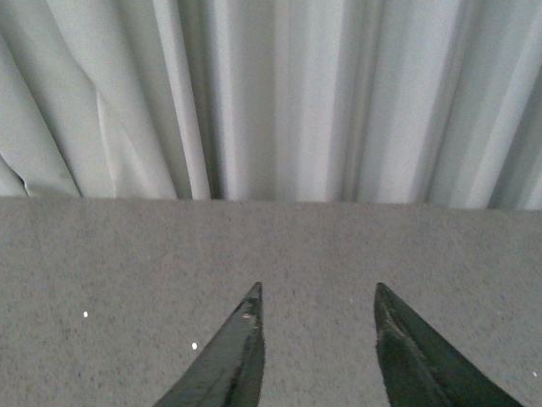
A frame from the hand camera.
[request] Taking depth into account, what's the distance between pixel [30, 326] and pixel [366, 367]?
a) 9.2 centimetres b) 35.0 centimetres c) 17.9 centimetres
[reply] b
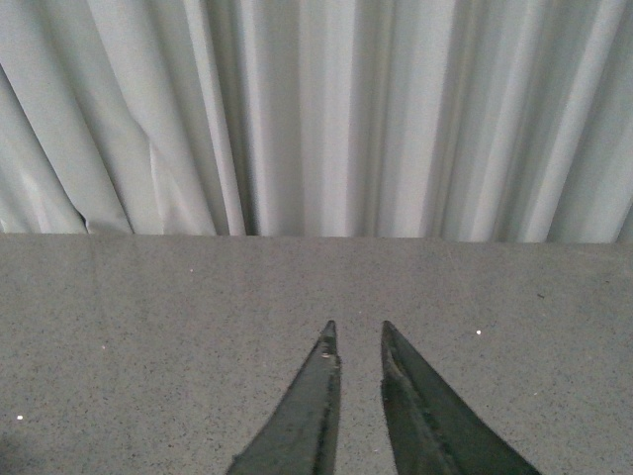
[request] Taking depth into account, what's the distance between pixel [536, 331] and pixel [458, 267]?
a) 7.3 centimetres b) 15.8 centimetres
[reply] b
